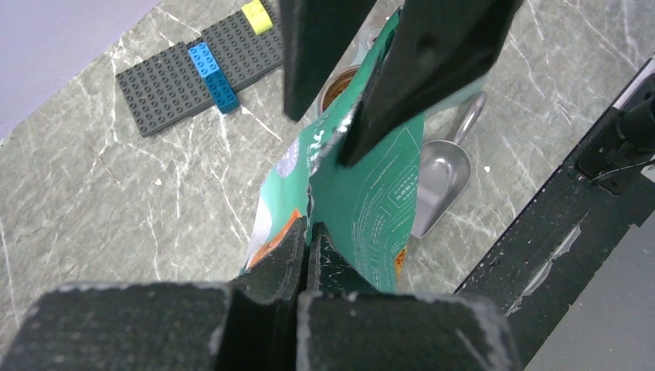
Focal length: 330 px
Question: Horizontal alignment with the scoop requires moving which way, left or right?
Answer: right

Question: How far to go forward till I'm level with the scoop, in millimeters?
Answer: 251

